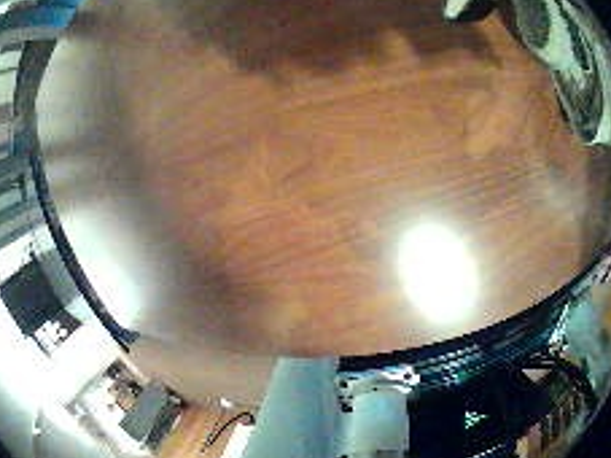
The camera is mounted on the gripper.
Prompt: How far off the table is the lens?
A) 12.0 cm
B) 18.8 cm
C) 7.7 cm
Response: A)

